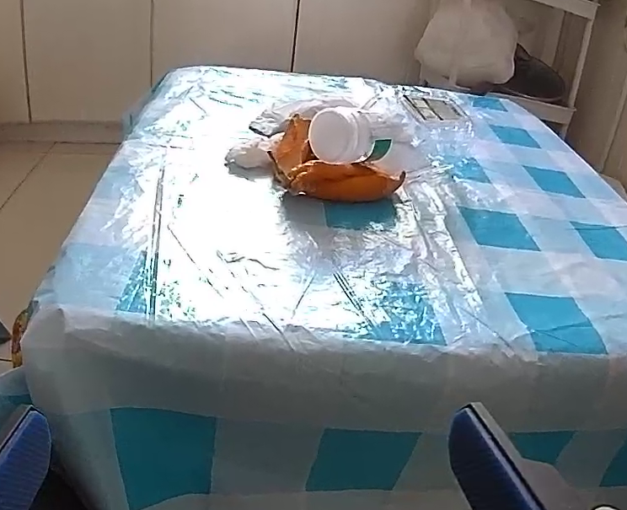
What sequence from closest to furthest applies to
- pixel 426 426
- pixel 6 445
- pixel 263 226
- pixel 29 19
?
pixel 6 445
pixel 426 426
pixel 263 226
pixel 29 19

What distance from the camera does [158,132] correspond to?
445mm

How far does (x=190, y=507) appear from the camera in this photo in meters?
0.266

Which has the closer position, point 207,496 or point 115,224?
point 207,496

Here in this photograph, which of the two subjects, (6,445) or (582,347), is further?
(582,347)

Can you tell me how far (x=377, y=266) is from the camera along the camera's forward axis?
317 mm

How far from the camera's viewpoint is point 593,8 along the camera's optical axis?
99.8 centimetres

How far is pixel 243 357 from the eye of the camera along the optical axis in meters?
0.242

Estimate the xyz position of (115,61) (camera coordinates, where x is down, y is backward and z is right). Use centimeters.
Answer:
(-52.8, -126.1, -52.1)

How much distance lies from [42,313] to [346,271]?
0.173 meters

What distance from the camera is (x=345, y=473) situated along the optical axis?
284mm

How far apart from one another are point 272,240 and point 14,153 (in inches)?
52.23

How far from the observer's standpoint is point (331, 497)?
0.292 metres

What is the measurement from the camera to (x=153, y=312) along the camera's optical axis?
24.6 cm

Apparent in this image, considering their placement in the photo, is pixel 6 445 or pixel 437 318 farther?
pixel 437 318

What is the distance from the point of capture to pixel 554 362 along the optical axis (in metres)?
0.267

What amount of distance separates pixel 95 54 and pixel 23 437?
1.390 meters

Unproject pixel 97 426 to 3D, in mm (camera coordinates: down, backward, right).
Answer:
(86, -232, -106)

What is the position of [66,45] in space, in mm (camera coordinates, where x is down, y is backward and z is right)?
(-579, -1211, -651)

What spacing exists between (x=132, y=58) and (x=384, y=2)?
67.9 centimetres

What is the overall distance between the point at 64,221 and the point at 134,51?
507 mm

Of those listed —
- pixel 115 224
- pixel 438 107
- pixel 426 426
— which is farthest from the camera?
pixel 438 107

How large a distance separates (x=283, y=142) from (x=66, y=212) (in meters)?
0.891
